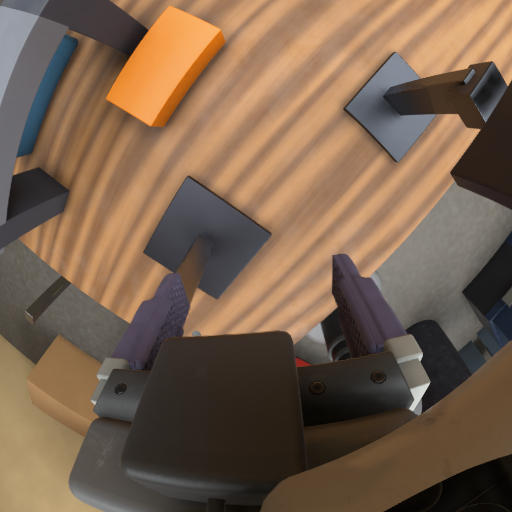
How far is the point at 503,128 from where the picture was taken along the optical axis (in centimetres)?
9.9

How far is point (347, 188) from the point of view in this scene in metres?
0.37

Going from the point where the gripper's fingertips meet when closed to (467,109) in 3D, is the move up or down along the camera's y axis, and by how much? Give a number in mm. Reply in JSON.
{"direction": "up", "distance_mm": 146}

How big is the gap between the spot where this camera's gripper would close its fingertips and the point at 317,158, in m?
0.27

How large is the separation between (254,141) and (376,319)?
1.037 feet

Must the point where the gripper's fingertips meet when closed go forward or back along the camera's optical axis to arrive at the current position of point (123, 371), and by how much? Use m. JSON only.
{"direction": "back", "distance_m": 0.085}

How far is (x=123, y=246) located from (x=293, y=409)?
0.46 metres

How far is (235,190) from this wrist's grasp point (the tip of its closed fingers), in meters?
0.25

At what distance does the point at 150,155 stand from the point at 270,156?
0.608 feet

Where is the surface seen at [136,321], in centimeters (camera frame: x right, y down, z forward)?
(-5.9, 3.3, 11.3)

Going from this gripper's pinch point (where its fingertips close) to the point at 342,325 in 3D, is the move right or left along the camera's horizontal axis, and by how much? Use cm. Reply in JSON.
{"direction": "right", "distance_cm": 4.5}

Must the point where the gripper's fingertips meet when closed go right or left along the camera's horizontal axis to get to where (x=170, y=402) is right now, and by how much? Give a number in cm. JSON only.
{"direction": "left", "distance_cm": 1.6}

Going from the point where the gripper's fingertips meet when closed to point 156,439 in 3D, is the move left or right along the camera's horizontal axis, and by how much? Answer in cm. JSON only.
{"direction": "left", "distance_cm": 1.7}

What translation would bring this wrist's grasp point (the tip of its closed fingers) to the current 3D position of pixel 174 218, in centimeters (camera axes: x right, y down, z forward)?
(-12.9, -7.6, 22.4)

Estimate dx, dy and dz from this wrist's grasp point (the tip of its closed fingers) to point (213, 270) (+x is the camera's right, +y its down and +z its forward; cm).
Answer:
(-7.3, 0.8, 26.6)

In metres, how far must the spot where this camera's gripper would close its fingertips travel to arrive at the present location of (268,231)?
0.25

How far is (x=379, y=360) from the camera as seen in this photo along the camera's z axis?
0.06m

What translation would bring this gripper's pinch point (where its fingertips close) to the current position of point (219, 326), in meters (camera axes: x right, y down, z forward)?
(-0.075, 0.127, 0.340)

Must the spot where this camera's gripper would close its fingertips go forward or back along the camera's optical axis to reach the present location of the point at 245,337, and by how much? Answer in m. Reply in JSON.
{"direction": "back", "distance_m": 0.104}

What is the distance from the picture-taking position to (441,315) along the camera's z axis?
1.48 m
